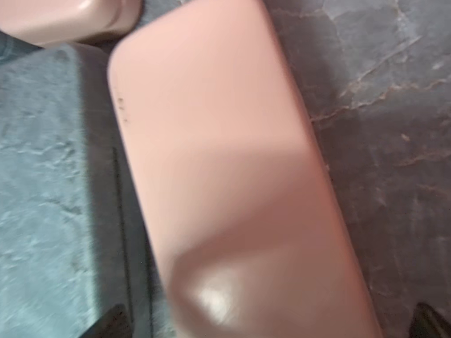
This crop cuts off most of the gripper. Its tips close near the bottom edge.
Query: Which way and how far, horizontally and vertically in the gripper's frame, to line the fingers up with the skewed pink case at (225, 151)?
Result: Shift 1.6 cm left and 4.0 cm up.
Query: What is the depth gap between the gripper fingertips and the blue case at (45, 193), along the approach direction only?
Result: 4.1 cm in the pointing direction.
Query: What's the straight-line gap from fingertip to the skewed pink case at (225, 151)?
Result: 5.6 cm in a straight line.
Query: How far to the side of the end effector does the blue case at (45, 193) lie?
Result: Probably 9.3 cm left.
